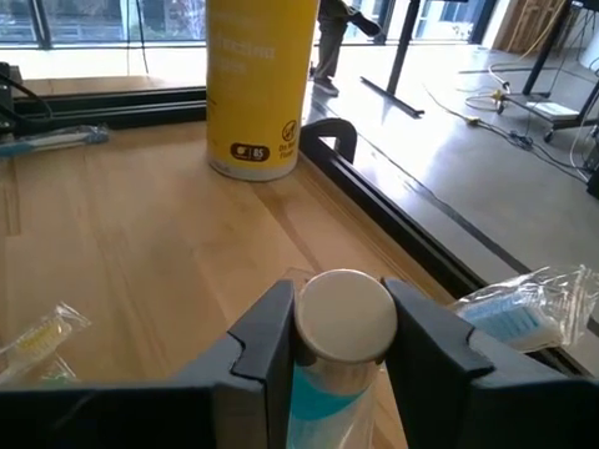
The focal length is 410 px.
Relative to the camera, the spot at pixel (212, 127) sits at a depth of 16.7 in.
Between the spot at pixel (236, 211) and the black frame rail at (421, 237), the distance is 7.0 in.
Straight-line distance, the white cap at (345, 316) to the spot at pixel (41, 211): 14.4 in.
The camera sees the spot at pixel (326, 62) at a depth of 115.3 in.
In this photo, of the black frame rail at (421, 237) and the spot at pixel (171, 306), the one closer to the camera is the spot at pixel (171, 306).
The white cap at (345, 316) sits 3.4 in from the camera.
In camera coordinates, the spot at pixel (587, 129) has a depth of 119.8 in.
